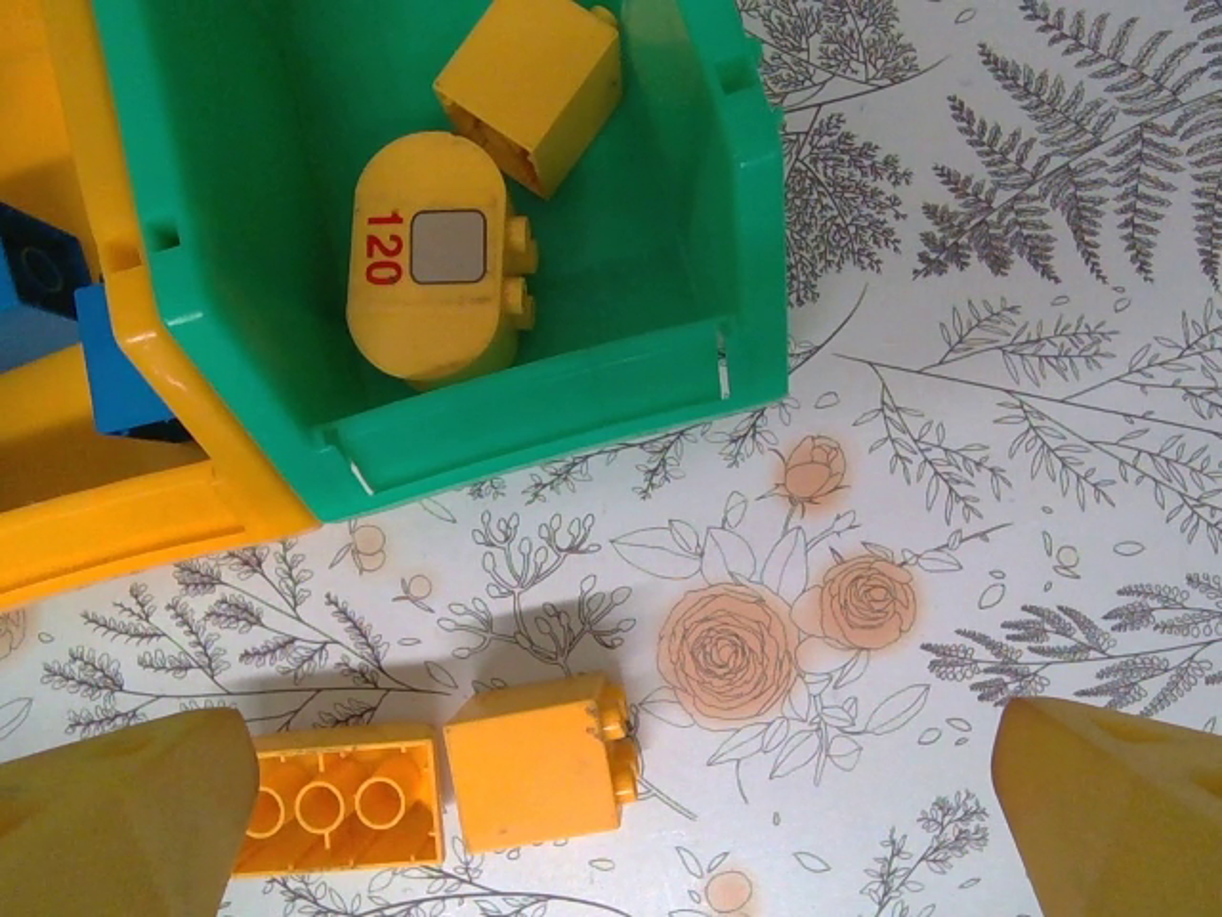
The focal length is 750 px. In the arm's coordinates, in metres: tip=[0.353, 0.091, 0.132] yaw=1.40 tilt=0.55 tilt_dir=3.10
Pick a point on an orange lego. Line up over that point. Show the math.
Orange lego: at (545, 768)
Going straight down, the gripper lands at: (654, 627)
Offset right in the image ≈ -0.026 m
Offset up in the image ≈ -0.030 m
Image right, in the arm's axes = (cos(yaw), sin(yaw)) = (cos(1.40), sin(1.40)) = (0.170, 0.985)
Image up, in the arm's axes = (-sin(yaw), cos(yaw)) = (-0.985, 0.170)
Move = offset right · image right + offset up · image up = -0.026 · (0.170, 0.985) + (-0.030) · (-0.985, 0.170) = (0.025, -0.031) m
Goal = tip + move = (0.353, 0.091) + (0.025, -0.031) = (0.378, 0.060) m
Length of the move = √(0.025² + (-0.031)²) = 0.040 m
Already lined up (within 0.02 m)? 0.040 ≥ 0.02, so no
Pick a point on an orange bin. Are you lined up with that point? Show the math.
Orange bin: at (96, 507)
Going straight down, the gripper lands at: (654, 627)
Offset right in the image ≈ -0.130 m
Offset up in the image ≈ 0.034 m
Image right, in the arm's axes = (cos(yaw), sin(yaw)) = (cos(1.40), sin(1.40)) = (0.170, 0.985)
Image up, in the arm's axes = (-sin(yaw), cos(yaw)) = (-0.985, 0.170)
Move = offset right · image right + offset up · image up = -0.130 · (0.170, 0.985) + 0.034 · (-0.985, 0.170) = (-0.056, -0.122) m
Goal = tip + move = (0.353, 0.091) + (-0.056, -0.122) = (0.297, -0.031) m
Length of the move = √((-0.056)² + (-0.122)²) = 0.134 m
Lined up (within 0.02 m)? 0.134 ≥ 0.02, so no
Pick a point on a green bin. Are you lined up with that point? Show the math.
Green bin: at (256, 104)
Going straight down, the gripper lands at: (654, 627)
Offset right in the image ≈ -0.098 m
Offset up in the image ≈ 0.137 m
Image right, in the arm's axes = (cos(yaw), sin(yaw)) = (cos(1.40), sin(1.40)) = (0.170, 0.985)
Image up, in the arm's axes = (-sin(yaw), cos(yaw)) = (-0.985, 0.170)
Move = offset right · image right + offset up · image up = -0.098 · (0.170, 0.985) + 0.137 · (-0.985, 0.170) = (-0.152, -0.073) m
Goal = tip + move = (0.353, 0.091) + (-0.152, -0.073) = (0.201, 0.018) m
Length of the move = √((-0.152)² + (-0.073)²) = 0.169 m
Lined up (within 0.02 m)? 0.169 ≥ 0.02, so no
